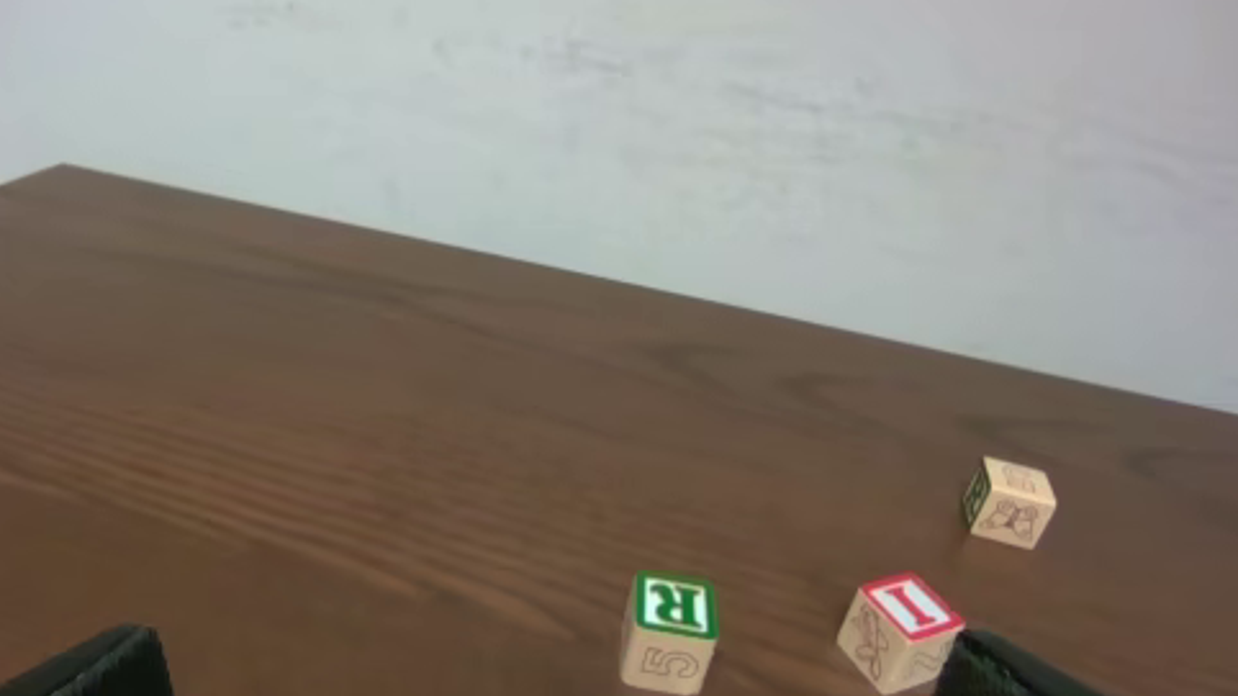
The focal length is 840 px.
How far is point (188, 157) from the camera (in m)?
0.726
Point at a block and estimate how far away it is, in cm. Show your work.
Pixel: (902, 627)
Endpoints: (860, 669), (937, 593)
Span in pixels = sqrt((937 - 860)^2 + (669 - 593)^2) = 108 px
Actual span ≈ 4.2 cm
Depth = focal length * actual span / span in pixels = 840 * 4.2 / 108 = 32.7 cm
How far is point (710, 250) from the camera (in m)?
0.645
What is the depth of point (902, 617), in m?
0.314
